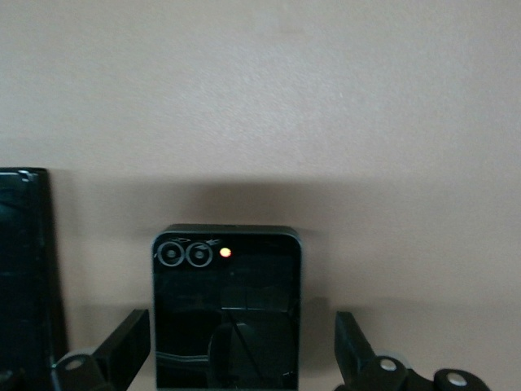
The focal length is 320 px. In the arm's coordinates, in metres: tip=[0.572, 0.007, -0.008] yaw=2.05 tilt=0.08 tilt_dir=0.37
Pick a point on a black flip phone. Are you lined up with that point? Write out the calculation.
Black flip phone: at (226, 309)
Spot straight below the gripper: (243, 318)
Error right in the picture: about -0.006 m
Error up in the picture: about 0.014 m
Picture right, in the arm's axes = (cos(yaw), sin(yaw)) = (cos(2.05), sin(2.05)) = (-0.461, 0.887)
Picture up, in the arm's axes = (-sin(yaw), cos(yaw)) = (-0.887, -0.461)
Move = error right * picture right + error up * picture up = -0.006 * (-0.461, 0.887) + 0.014 * (-0.887, -0.461) = (-0.010, -0.012) m
Goal = tip + move = (0.572, 0.007) + (-0.010, -0.012) = (0.562, -0.005) m
Length of the move = sqrt((-0.010)^2 + (-0.012)^2) = 0.016 m
Lined up (within 0.02 m)? 0.016 < 0.02, so yes
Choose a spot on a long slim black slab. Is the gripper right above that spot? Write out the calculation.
Long slim black slab: at (28, 276)
Spot straight below the gripper: (243, 318)
Error right in the picture: about -0.103 m
Error up in the picture: about 0.029 m
Picture right, in the arm's axes = (cos(yaw), sin(yaw)) = (cos(2.05), sin(2.05)) = (-0.461, 0.887)
Picture up, in the arm's axes = (-sin(yaw), cos(yaw)) = (-0.887, -0.461)
Move = error right * picture right + error up * picture up = -0.103 * (-0.461, 0.887) + 0.029 * (-0.887, -0.461) = (0.022, -0.105) m
Goal = tip + move = (0.572, 0.007) + (0.022, -0.105) = (0.594, -0.098) m
Length of the move = sqrt(0.022^2 + (-0.105)^2) = 0.107 m
Lined up (within 0.02 m)? 0.107 >= 0.02, so no
